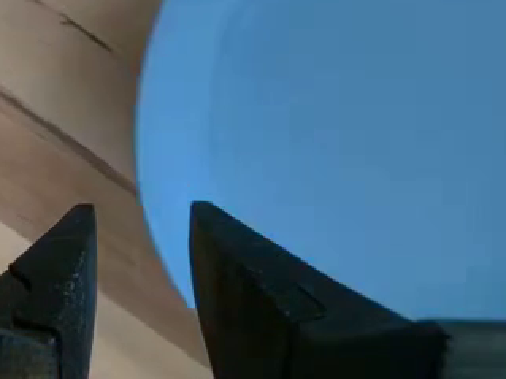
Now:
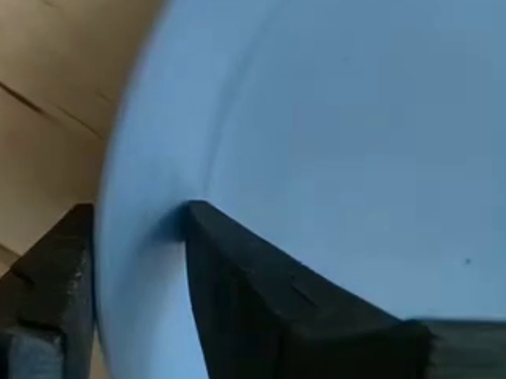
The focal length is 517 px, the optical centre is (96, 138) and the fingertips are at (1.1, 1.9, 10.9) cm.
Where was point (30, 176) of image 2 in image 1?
[99, 93]
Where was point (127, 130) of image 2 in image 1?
[148, 75]
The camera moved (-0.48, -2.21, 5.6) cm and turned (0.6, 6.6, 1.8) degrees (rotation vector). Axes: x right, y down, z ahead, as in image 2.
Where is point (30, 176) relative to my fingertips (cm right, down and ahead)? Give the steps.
In image 1: (99, 93)
Lens distortion: small
With the camera's turn undone = (99, 93) rotated by (-0.6, -6.6, -1.8) degrees = (38, 99)
Shift in y = 99 - 176 = -77 px
Pixels from centre = 99 - 138 = -39 px
Depth = (focal length * move down - pixels from centre * move ahead) / shift = (517 * (-2.21) - (-39) * 5.6) / (-77) = (-1142.57 - (-218.4)) / (-77) = -924.17 / (-77) = 12.0 cm
Right of the camera = (x - centre x) * depth / focal length = (30 - 96) * 12.0 / 517 = -1.5 cm
Down from the camera = (y - centre y) * depth / focal length = (176 - 138) * 12.0 / 517 = 0.9 cm
Offset = (right, down, depth) - fingertips = (-1.5, 0.9, 12.0) - (1.1, 1.9, 10.9) = (-2.6, -1.0, 1.1) cm
Is that point where the fingertips would close? maybe
